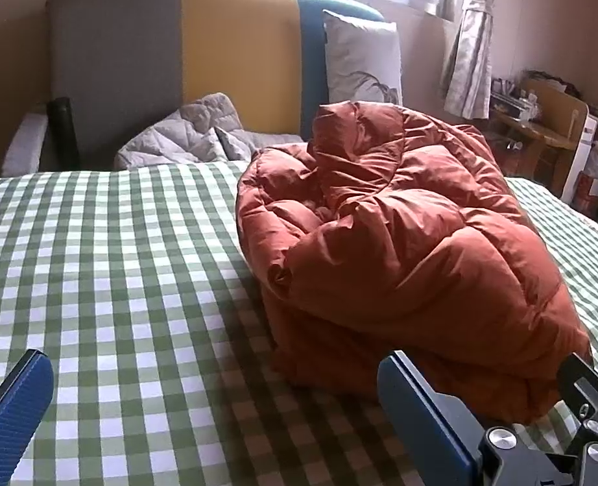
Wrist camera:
Give me the range from the camera to the white cushion. Give it in centimeters.
It's about 119.2 centimetres away.
Point to the green-and-white checked bed, then give the depth in centimeters.
(22, 266), 31.8 centimetres
